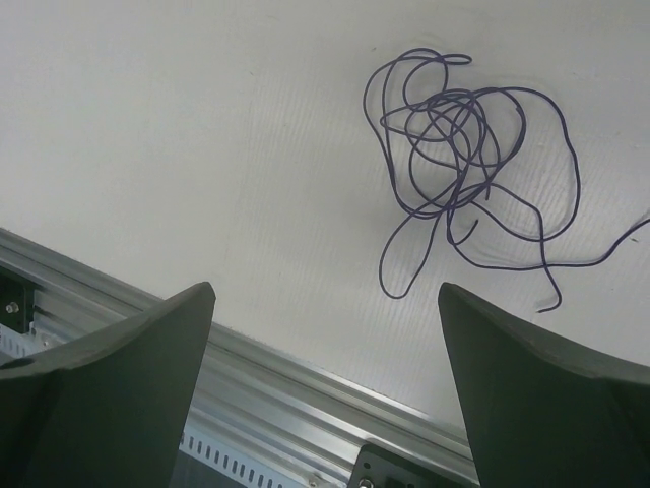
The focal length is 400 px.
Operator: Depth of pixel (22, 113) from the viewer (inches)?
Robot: Around 15.9 inches
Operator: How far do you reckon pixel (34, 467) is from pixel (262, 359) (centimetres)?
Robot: Around 31.3 centimetres
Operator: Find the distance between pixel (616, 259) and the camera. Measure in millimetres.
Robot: Around 254 millimetres
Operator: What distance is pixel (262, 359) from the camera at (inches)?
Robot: Around 14.6 inches
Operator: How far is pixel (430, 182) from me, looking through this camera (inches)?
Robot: Around 11.2 inches
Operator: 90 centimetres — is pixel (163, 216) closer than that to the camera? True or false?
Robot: True
